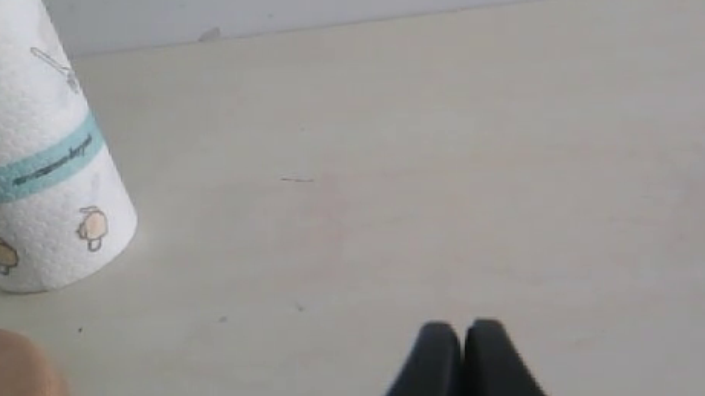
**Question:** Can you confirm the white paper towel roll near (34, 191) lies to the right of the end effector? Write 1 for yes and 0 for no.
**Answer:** 0

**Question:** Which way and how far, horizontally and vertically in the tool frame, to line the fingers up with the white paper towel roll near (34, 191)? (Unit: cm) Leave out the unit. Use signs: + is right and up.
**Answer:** -21.8, -7.2

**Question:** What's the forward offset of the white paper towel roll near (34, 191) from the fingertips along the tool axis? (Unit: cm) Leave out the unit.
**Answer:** 26.3

